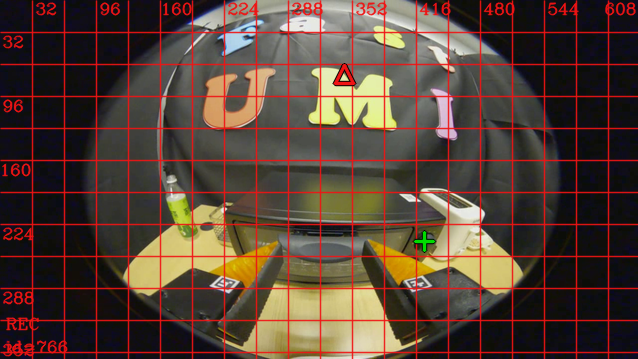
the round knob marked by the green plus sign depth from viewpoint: 19.3 cm
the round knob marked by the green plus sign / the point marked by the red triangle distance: 70.3 cm
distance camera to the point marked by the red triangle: 51.4 cm
